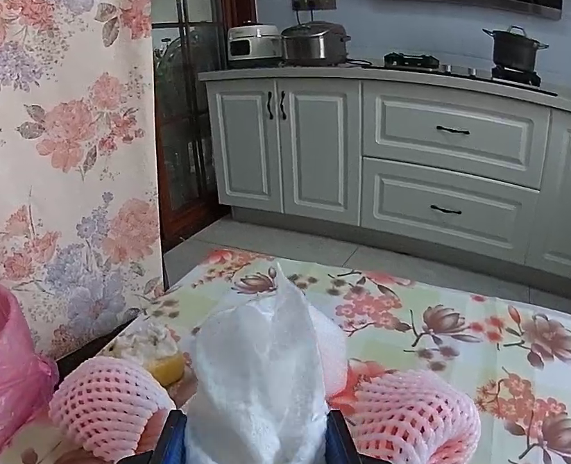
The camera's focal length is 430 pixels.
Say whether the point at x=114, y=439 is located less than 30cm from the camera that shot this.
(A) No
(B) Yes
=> (B)
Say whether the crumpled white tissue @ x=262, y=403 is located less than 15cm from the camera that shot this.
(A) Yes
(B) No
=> (A)
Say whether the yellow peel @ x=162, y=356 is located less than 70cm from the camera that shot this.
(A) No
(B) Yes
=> (B)
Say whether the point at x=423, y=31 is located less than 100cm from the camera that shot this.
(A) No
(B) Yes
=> (A)
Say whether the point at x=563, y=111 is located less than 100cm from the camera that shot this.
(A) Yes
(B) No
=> (B)
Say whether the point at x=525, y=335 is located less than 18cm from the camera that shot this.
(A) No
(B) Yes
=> (A)
